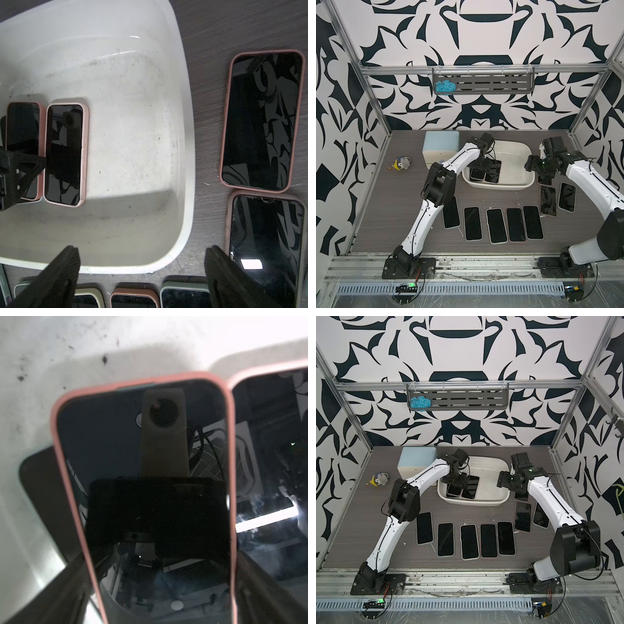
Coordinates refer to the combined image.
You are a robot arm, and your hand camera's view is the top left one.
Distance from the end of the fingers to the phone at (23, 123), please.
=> Approximately 30.4 cm.
